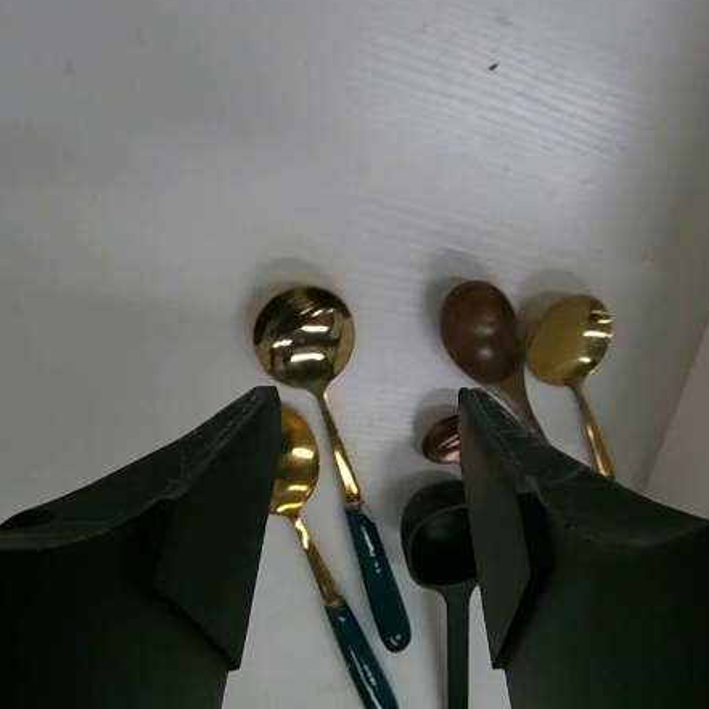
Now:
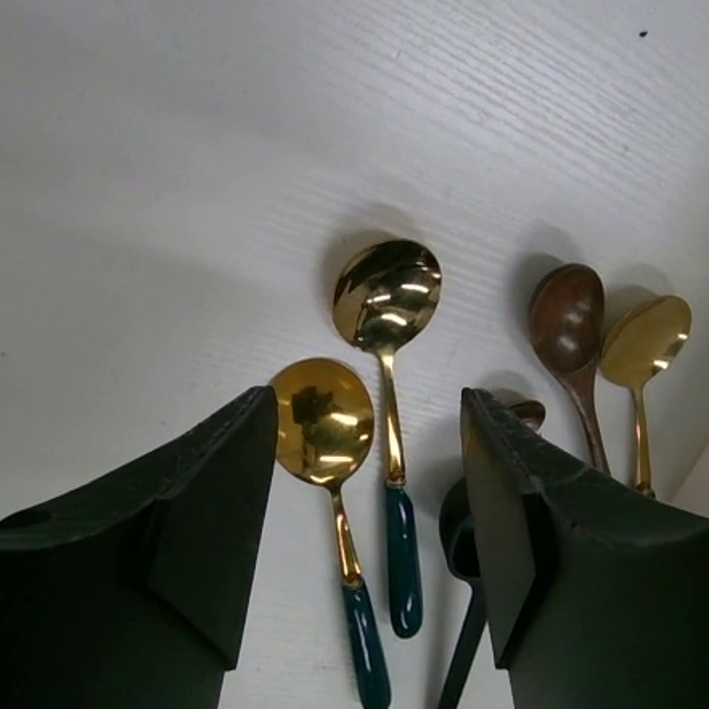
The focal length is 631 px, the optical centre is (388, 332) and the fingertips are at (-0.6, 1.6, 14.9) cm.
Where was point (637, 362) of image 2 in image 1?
[567, 361]
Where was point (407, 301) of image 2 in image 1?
[312, 340]
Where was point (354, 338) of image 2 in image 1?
[283, 377]
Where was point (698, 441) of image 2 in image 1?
[657, 428]
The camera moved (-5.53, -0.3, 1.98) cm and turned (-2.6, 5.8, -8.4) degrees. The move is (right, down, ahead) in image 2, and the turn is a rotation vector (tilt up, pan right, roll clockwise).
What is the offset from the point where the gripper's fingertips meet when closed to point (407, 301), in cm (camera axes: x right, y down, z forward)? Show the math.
Same point in image 1: (312, 340)
Lens distortion: small
Without the rotation = (312, 340) rotated by (2.6, -5.8, 8.4) degrees = (248, 295)
Shift in x = 248 - 407 = -159 px
Pixels from centre = 248 - 388 = -140 px
Depth = (focal length * move right - pixels from centre * move ahead) / shift = (631 * (-5.53) - (-140) * 1.98) / (-159) = (-3489.43 - (-277.2)) / (-159) = -3212.23 / (-159) = 20.2 cm
Right of the camera = (x - centre x) * depth / focal length = (407 - 388) * 20.2 / 631 = 0.6 cm
Down from the camera = (y - centre y) * depth / focal length = (301 - 332) * 20.2 / 631 = -1.0 cm
Offset = (right, down, depth) - fingertips = (0.6, -1.0, 20.2) - (-0.6, 1.6, 14.9) = (1.2, -2.6, 5.3) cm
Is that point where the fingertips would close? no
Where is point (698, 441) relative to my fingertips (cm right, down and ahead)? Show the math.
Same point in image 1: (657, 428)
Lens distortion: small
Without the rotation = (657, 428) rotated by (2.6, -5.8, 8.4) degrees = (569, 428)
Shift in x = 569 - 698 = -129 px
Pixels from centre = 569 - 388 = 181 px
Depth = (focal length * move right - pixels from centre * move ahead) / shift = (631 * (-5.53) - 181 * 1.98) / (-129) = (-3489.43 - 358.38) / (-129) = -3847.81 / (-129) = 29.8 cm
Right of the camera: about 14.8 cm
Down from the camera: about 5.2 cm
Offset = (right, down, depth) - fingertips = (14.8, 5.2, 29.8) - (-0.6, 1.6, 14.9) = (15.4, 3.6, 14.9) cm
Is that point where the fingertips would close? no
